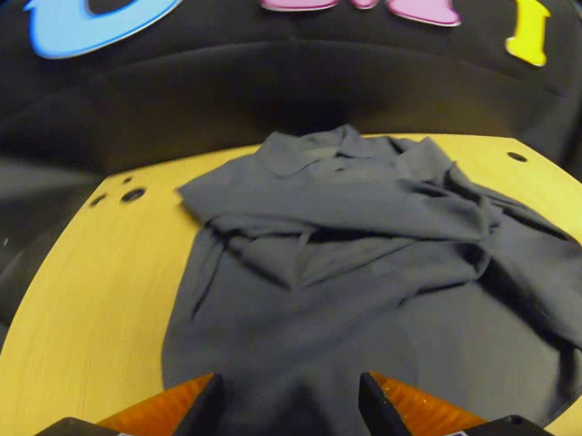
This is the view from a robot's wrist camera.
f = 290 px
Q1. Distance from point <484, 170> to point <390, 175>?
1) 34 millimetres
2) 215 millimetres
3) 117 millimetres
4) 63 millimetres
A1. 2

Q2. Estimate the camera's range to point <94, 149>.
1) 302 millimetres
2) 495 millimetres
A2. 2

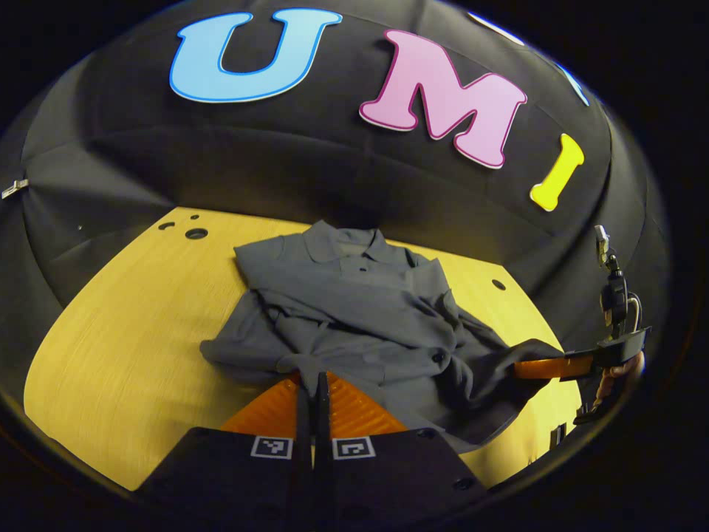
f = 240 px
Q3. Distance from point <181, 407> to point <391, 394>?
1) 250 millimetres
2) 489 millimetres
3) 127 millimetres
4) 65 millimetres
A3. 1

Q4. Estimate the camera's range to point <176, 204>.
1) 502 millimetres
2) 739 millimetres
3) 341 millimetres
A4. 1

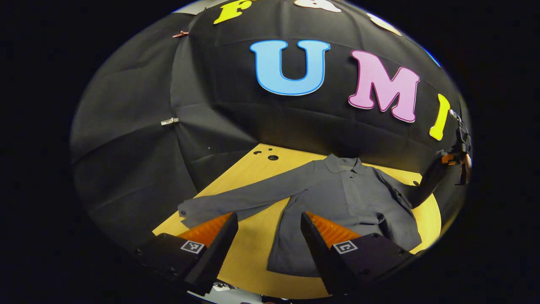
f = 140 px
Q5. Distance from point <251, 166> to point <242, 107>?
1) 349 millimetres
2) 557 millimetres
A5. 1

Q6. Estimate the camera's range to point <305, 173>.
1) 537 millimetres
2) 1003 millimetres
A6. 1

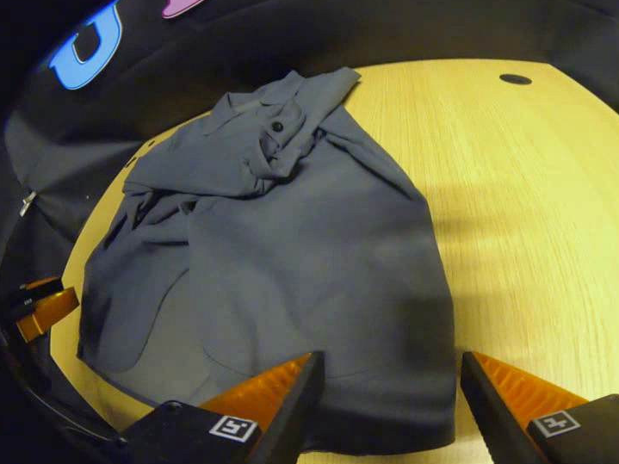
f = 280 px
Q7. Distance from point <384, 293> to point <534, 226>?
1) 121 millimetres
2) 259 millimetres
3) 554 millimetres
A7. 1

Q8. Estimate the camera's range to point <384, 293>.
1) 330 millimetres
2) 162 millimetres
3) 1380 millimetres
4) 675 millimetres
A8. 2

